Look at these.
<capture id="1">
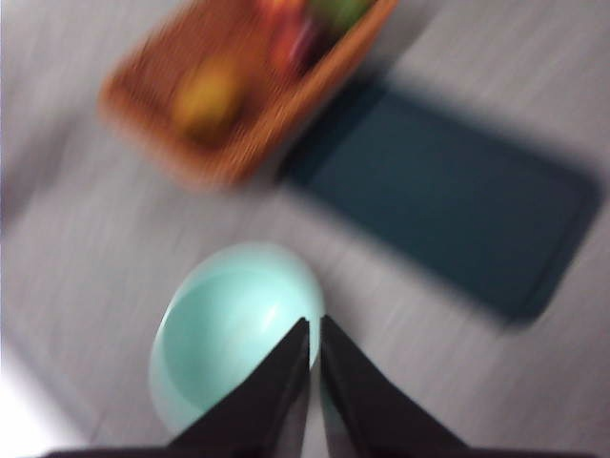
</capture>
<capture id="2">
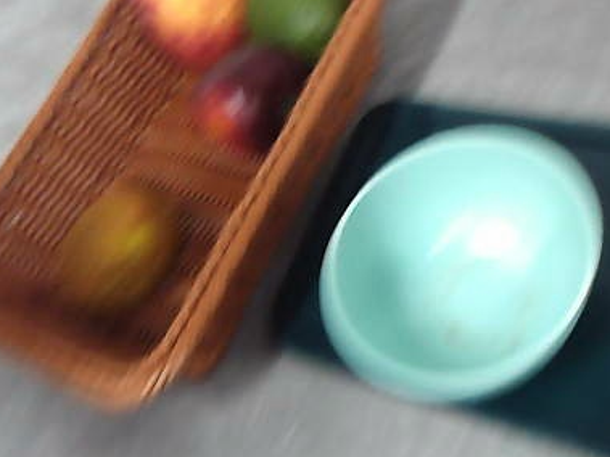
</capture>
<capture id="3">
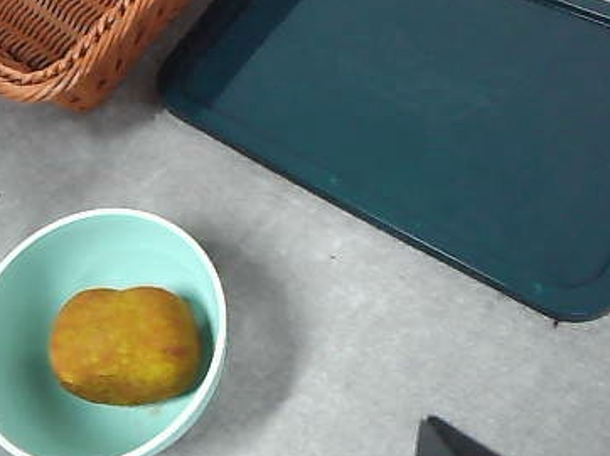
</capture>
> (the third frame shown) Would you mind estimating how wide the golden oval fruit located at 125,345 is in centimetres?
About 6.9 centimetres.
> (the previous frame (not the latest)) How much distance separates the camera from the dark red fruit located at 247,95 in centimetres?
About 39.4 centimetres.
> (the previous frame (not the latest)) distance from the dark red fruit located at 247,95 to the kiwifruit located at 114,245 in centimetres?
About 11.0 centimetres.
